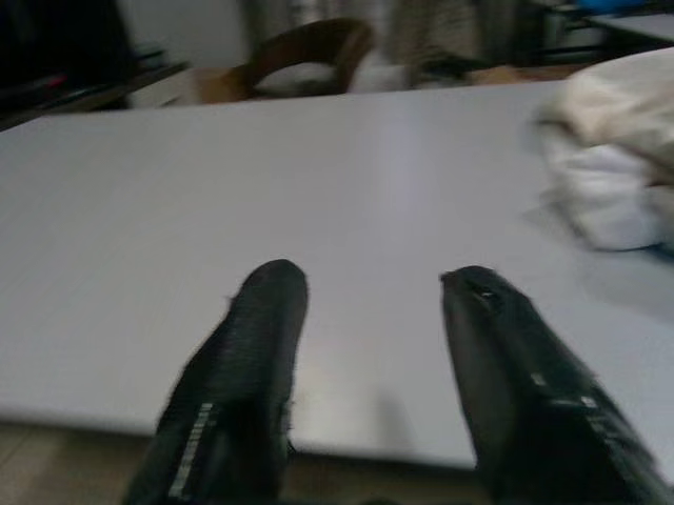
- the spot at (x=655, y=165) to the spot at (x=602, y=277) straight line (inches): 3.5
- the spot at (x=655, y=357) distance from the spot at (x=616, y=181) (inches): 5.5
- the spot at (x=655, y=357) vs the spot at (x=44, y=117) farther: spot at (x=44, y=117)
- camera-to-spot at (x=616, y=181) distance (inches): 12.0
